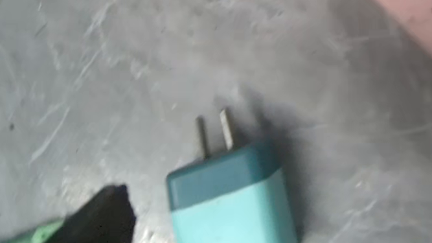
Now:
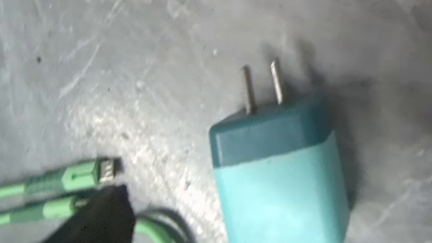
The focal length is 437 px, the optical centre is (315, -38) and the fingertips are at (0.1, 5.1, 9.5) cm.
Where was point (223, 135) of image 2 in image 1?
[178, 180]
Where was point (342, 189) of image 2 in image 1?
[289, 223]
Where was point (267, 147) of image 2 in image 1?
[217, 187]
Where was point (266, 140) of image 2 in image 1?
[216, 181]
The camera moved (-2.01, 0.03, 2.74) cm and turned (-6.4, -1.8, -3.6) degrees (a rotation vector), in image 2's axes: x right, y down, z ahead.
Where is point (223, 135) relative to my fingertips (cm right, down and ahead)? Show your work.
In image 1: (178, 180)
Lens distortion: small
Without the rotation = (178, 180) rotated by (6.4, 1.8, 3.6) degrees = (188, 112)
Shift in x = 188 − 223 = -35 px
Pixels from centre = 188 − 315 = -127 px
Depth = (focal length × move right − pixels from centre × move ahead) ÷ shift = (437 × (-2.01) − (-127) × 2.74) ÷ (-35) = (-878.37 − (-347.98)) ÷ (-35) = -530.39 ÷ (-35) = 15.2 cm
Right of the camera ≈ -3.2 cm
Down from the camera ≈ 5.6 cm
From the fingertips = (right, down, depth) − fingertips = (-3.2, 5.6, 15.2) − (0.1, 5.1, 9.5) = (-3.3, 0.5, 5.7) cm
Between the fingers? no
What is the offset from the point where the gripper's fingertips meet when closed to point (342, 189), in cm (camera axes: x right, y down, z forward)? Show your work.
In image 1: (289, 223)
Lens distortion: small
Without the rotation = (289, 223) rotated by (6.4, 1.8, 3.6) degrees = (290, 159)
Shift in x = 290 − 342 = -52 px
Pixels from centre = 290 − 315 = -25 px
Depth = (focal length × move right − pixels from centre × move ahead) ÷ shift = (437 × (-2.01) − (-25) × 2.74) ÷ (-52) = (-878.37 − (-68.5)) ÷ (-52) = -809.87 ÷ (-52) = 15.6 cm
Right of the camera ≈ 1.0 cm
Down from the camera ≈ 7.6 cm
From the fingertips = (right, down, depth) − fingertips = (1.0, 7.6, 15.6) − (0.1, 5.1, 9.5) = (0.9, 2.5, 6.1) cm
Between the fingers? no
